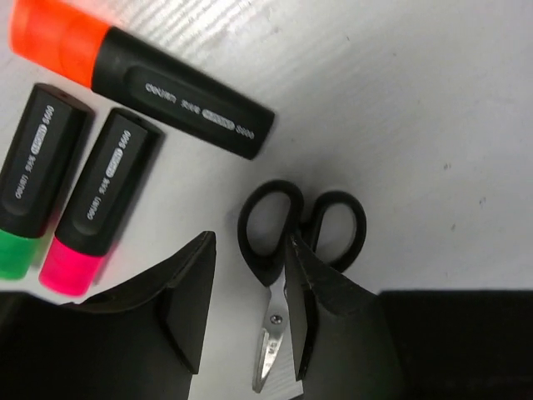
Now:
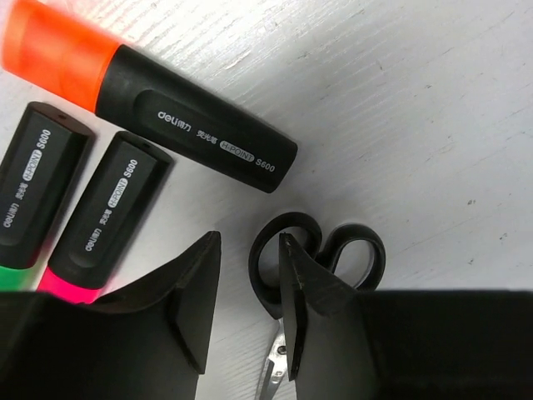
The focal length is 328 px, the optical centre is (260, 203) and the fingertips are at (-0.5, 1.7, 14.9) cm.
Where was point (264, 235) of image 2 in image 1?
[250, 202]
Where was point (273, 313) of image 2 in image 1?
[264, 281]
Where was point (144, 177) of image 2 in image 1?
[137, 148]
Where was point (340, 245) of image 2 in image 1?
[321, 210]
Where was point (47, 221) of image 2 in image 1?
[53, 191]
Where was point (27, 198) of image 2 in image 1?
[34, 170]
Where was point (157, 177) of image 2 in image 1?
[149, 148]
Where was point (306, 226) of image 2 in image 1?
[288, 193]
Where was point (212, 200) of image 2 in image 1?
[201, 169]
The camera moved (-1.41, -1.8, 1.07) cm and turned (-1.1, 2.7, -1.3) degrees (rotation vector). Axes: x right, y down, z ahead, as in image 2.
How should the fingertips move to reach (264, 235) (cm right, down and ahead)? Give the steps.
In image 1: (250, 202)
Lens distortion: small
With the camera's turn undone = (250, 202) rotated by (1.1, -2.7, 1.3) degrees = (235, 195)
Disparity in y = 195 - 235 = -40 px
Pixels from centre = 195 - 203 = -8 px
Depth = (focal length * move down - pixels from centre * move ahead) / disparity = (328 * (-1.8) - (-8) * 1.07) / (-40) = (-590.4 - (-8.56)) / (-40) = -581.84 / (-40) = 14.5 cm
Right of the camera = (x - centre x) * depth / focal length = (264 - 260) * 14.5 / 328 = 0.2 cm
Down from the camera = (y - centre y) * depth / focal length = (235 - 203) * 14.5 / 328 = 1.4 cm
From the fingertips = (right, down, depth) - fingertips = (0.2, 1.4, 14.5) - (-0.5, 1.7, 14.9) = (0.7, -0.3, -0.4) cm
Would the fingertips close on that exact spot? yes
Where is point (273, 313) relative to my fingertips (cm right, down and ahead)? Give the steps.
In image 1: (264, 281)
Lens distortion: small
With the camera's turn undone = (264, 281) rotated by (1.1, -2.7, 1.3) degrees = (247, 274)
Disparity in y = 274 - 313 = -39 px
Pixels from centre = 274 - 203 = 71 px
Depth = (focal length * move down - pixels from centre * move ahead) / disparity = (328 * (-1.8) - 71 * 1.07) / (-39) = (-590.4 - 75.97) / (-39) = -666.37 / (-39) = 17.1 cm
Right of the camera = (x - centre x) * depth / focal length = (273 - 260) * 17.1 / 328 = 0.7 cm
Down from the camera = (y - centre y) * depth / focal length = (313 - 203) * 17.1 / 328 = 5.7 cm
From the fingertips = (right, down, depth) - fingertips = (0.7, 5.7, 17.1) - (-0.5, 1.7, 14.9) = (1.2, 4.0, 2.2) cm
Would the fingertips close on that exact spot? no
